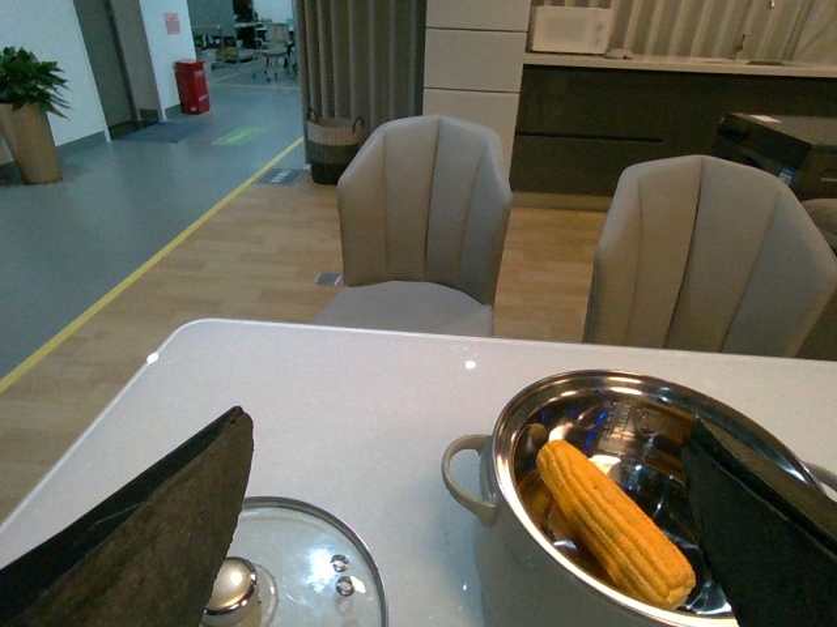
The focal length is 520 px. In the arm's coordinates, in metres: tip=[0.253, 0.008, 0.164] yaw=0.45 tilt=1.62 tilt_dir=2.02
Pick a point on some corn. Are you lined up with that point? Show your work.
Corn: pixel (612, 520)
Where the gripper would land if lowered vertically: below the picture
Error right in the picture ≈ 0.143 m
Error up in the picture ≈ 0.192 m
Picture right, in the arm's axes = (cos(yaw), sin(yaw)) = (cos(0.45), sin(0.45)) = (0.900, 0.435)
Picture up, in the arm's axes = (-sin(yaw), cos(yaw)) = (-0.435, 0.900)
Move = error right * picture right + error up * picture up = 0.143 * (0.900, 0.435) + 0.192 * (-0.435, 0.900) = (0.045, 0.235) m
New position = tip + move = (0.253, 0.008) + (0.045, 0.235) = (0.298, 0.243) m
Length of the move = sqrt(0.045^2 + 0.235^2) = 0.239 m
Lined up (within 0.02 m)? 0.239 >= 0.02, so no
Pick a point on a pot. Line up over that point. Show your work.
Pot: pixel (505, 567)
Where the gripper would land if lowered vertically: below the picture
Error right in the picture ≈ 0.063 m
Error up in the picture ≈ 0.169 m
Picture right, in the arm's axes = (cos(yaw), sin(yaw)) = (cos(0.45), sin(0.45)) = (0.900, 0.435)
Picture up, in the arm's axes = (-sin(yaw), cos(yaw)) = (-0.435, 0.900)
Move = error right * picture right + error up * picture up = 0.063 * (0.900, 0.435) + 0.169 * (-0.435, 0.900) = (-0.017, 0.180) m
New position = tip + move = (0.253, 0.008) + (-0.017, 0.180) = (0.236, 0.188) m
Length of the move = sqrt((-0.017)^2 + 0.180^2) = 0.181 m
Lined up before the move (within 0.02 m)? 0.181 >= 0.02, so no
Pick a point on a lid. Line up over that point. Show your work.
Lid: pixel (298, 576)
Where the gripper would land if lowered vertically: below the picture
Error right in the picture ≈ -0.100 m
Error up in the picture ≈ 0.215 m
Picture right, in the arm's axes = (cos(yaw), sin(yaw)) = (cos(0.45), sin(0.45)) = (0.900, 0.435)
Picture up, in the arm's axes = (-sin(yaw), cos(yaw)) = (-0.435, 0.900)
Move = error right * picture right + error up * picture up = -0.100 * (0.900, 0.435) + 0.215 * (-0.435, 0.900) = (-0.184, 0.150) m
New position = tip + move = (0.253, 0.008) + (-0.184, 0.150) = (0.069, 0.158) m
Length of the move = sqrt((-0.184)^2 + 0.150^2) = 0.237 m
Lined up before the move (within 0.02 m)? 0.237 >= 0.02, so no
